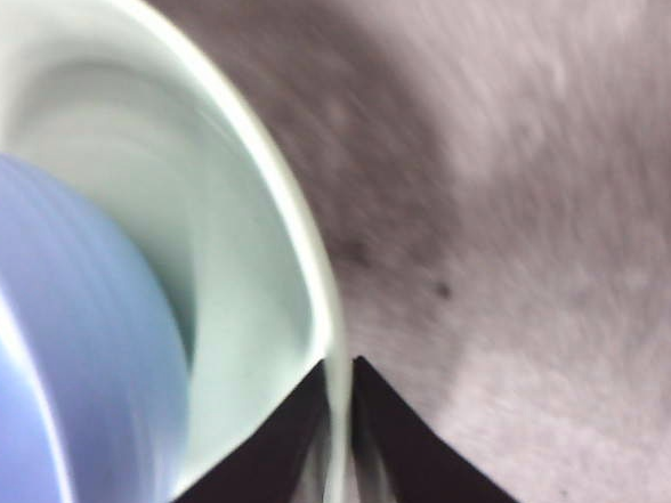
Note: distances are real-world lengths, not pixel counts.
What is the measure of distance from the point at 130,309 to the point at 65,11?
7.6 cm

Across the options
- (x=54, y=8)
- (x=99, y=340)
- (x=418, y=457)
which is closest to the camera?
(x=418, y=457)

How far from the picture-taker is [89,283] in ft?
0.360

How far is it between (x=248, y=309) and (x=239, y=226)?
0.021 meters

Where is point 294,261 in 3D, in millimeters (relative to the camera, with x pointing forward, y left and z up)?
(125, 10, -2)

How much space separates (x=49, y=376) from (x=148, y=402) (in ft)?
0.099

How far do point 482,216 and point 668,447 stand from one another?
69 millimetres

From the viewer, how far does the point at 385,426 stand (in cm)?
8.9

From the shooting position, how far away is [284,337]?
0.421ft

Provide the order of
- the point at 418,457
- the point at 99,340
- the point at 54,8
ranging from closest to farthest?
the point at 418,457 → the point at 99,340 → the point at 54,8

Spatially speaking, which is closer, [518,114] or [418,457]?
[418,457]

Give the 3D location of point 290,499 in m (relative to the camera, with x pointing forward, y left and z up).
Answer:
(0.072, 0.006, -0.035)

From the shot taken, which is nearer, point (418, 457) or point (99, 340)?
point (418, 457)

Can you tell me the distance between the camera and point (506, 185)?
0.121 meters

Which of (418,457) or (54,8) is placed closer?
(418,457)

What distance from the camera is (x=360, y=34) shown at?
0.126m

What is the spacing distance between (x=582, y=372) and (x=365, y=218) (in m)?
0.065

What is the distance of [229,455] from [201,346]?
0.199ft

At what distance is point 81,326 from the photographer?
10.2cm

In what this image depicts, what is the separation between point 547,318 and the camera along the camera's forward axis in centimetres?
12.4

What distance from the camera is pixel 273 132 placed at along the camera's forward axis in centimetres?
13.9

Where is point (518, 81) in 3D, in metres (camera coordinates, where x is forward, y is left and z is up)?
(0.115, -0.041, 0.038)

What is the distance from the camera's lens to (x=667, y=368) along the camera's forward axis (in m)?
0.117
